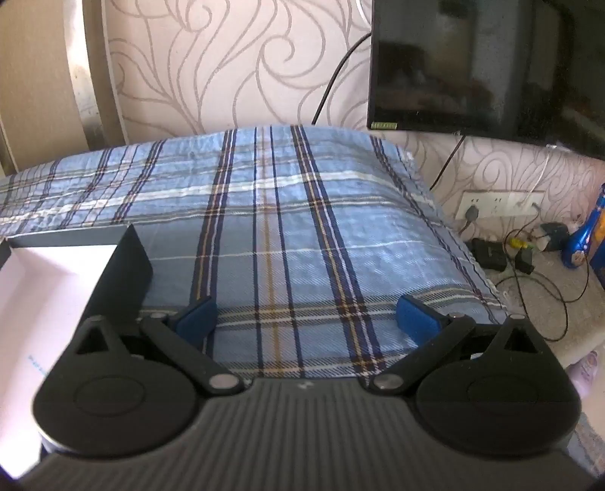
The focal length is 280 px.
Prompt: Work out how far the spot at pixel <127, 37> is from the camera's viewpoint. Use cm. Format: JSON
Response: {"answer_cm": 32.8}

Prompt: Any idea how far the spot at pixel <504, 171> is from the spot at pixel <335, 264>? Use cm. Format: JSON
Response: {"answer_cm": 64.2}

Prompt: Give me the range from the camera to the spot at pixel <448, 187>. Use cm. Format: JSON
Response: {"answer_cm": 58.9}

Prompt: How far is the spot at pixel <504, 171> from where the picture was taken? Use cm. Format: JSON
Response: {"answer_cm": 56.9}

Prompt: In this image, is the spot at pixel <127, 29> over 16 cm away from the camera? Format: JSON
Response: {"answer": true}

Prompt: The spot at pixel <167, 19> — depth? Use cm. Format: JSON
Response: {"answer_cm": 32.5}

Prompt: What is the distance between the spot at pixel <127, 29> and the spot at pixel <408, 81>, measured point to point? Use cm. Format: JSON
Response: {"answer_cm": 48.8}

